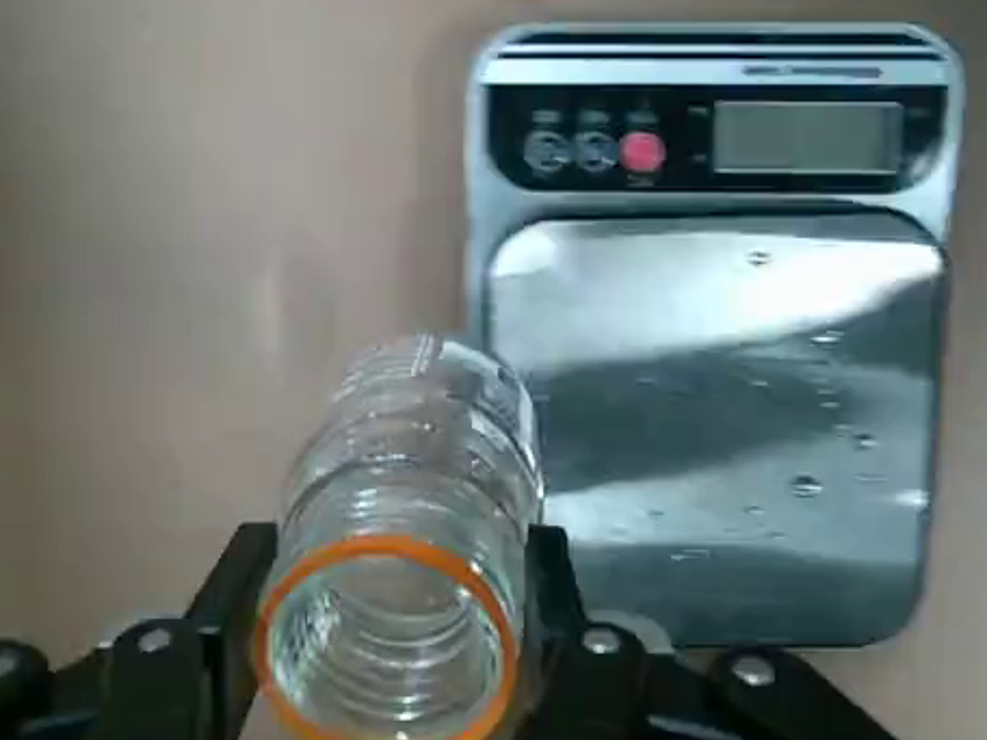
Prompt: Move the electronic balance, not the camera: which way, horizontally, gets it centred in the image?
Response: left

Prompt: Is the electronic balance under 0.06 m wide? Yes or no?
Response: no

